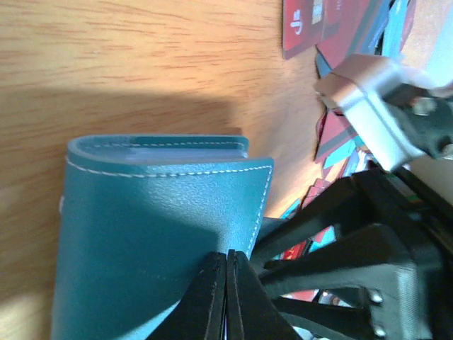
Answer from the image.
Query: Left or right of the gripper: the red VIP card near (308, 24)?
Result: Right.
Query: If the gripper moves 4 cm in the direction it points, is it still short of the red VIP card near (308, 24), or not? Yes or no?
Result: Yes.
